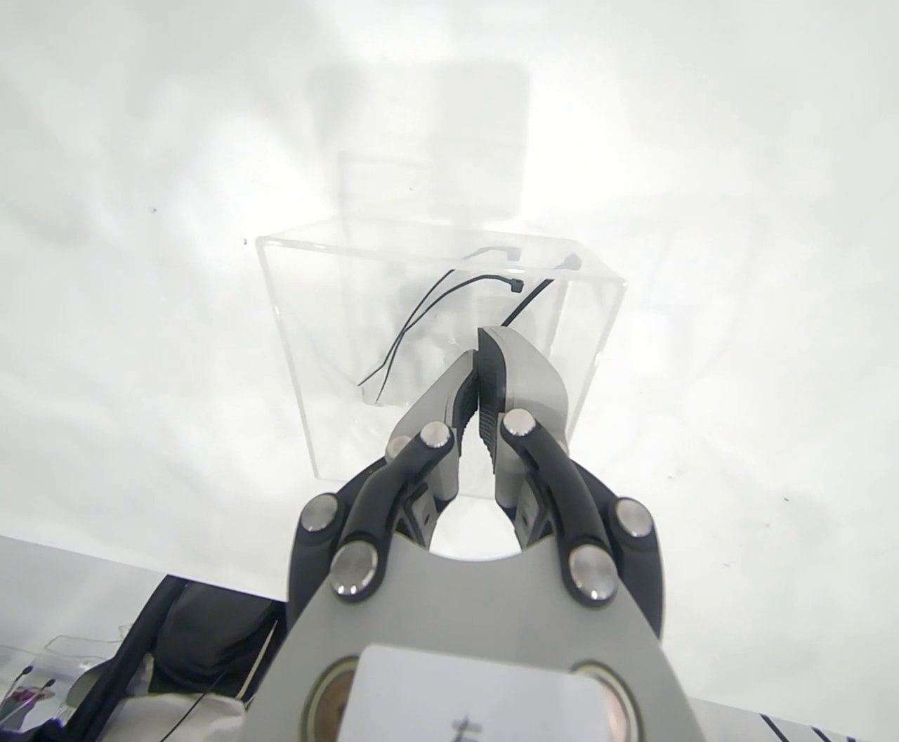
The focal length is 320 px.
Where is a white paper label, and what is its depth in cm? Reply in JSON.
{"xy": [407, 694], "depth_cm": 4.3}
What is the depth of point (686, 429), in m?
0.157
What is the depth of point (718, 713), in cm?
35.2
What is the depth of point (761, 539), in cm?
19.6
